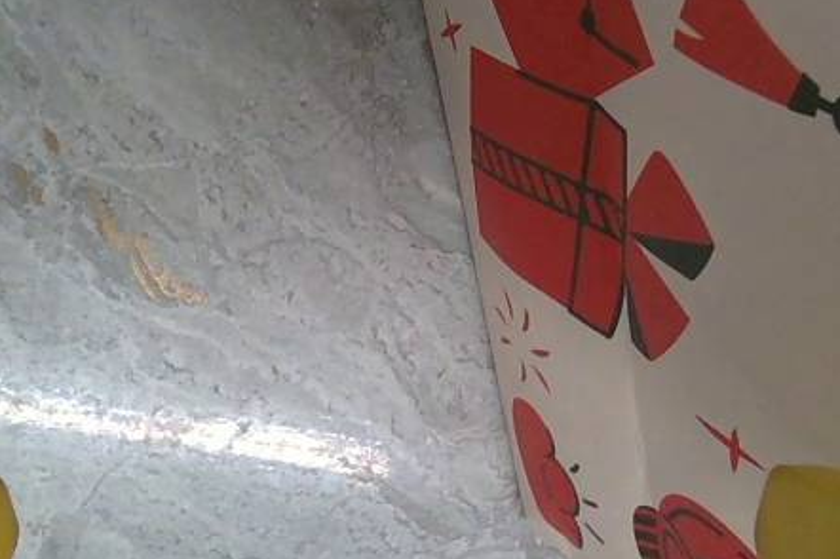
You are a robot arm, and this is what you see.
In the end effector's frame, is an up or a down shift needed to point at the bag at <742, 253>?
up

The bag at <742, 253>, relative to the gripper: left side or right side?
right

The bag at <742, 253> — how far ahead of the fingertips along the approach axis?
~2.0 cm

